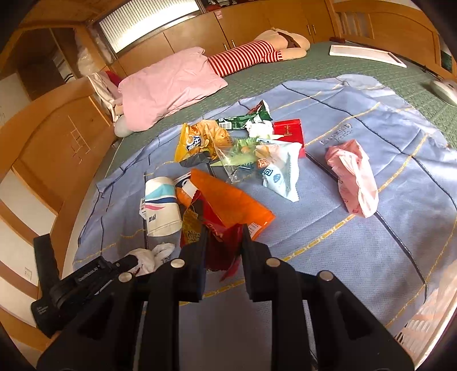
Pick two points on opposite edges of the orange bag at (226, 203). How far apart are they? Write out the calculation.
Real size ~ 12.9 cm
Edge pixels: (190, 178), (263, 229)
Size in pixels = sqrt((263 - 190)**2 + (229 - 178)**2) = 89 px
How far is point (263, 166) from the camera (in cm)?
26.0
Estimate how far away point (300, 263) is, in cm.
18.0
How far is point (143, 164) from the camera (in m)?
0.486
